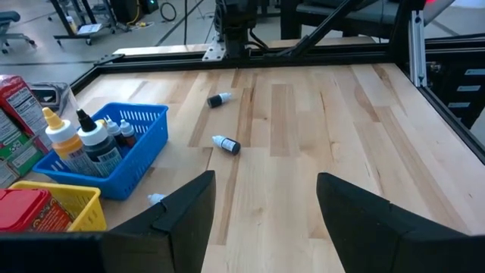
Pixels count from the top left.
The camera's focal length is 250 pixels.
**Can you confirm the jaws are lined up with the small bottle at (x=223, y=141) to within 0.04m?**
Nope.

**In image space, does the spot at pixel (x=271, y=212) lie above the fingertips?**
Nope.

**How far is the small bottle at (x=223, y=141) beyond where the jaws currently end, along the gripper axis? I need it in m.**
Something like 0.246m.

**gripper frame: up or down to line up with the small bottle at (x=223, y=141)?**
Move down.

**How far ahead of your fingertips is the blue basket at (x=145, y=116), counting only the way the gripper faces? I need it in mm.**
284mm or so.

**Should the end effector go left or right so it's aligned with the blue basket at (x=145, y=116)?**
Going by the photo, left.

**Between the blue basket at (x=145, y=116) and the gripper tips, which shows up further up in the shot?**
The blue basket at (x=145, y=116) is further up in the shot.

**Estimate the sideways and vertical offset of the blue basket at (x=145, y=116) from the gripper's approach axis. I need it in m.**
You'd move 0.169m to the left and 0.045m down.

